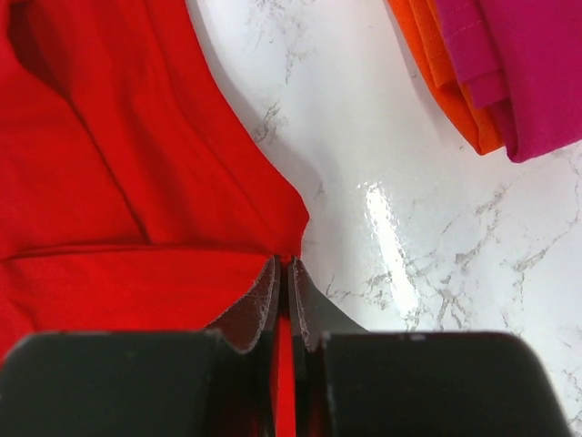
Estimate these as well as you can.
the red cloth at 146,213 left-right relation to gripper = Left
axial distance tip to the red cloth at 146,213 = 0.032 metres
